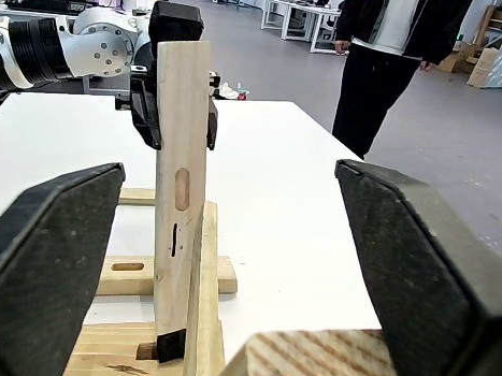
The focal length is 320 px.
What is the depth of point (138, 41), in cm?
31.4
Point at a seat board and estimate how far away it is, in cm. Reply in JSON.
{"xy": [129, 352], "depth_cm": 25.3}
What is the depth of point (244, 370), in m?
0.06
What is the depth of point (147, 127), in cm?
24.0
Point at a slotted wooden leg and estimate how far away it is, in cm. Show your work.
Position in the image: (183, 203)
Edges: (179, 357), (184, 42)
Apparent size = sqrt((184 - 179)^2 + (357 - 42)^2) = 315 px
True size ≈ 23.8 cm
Distance from the camera = focal length * true size / apparent size = 320 * 23.8 / 315 = 24.2 cm
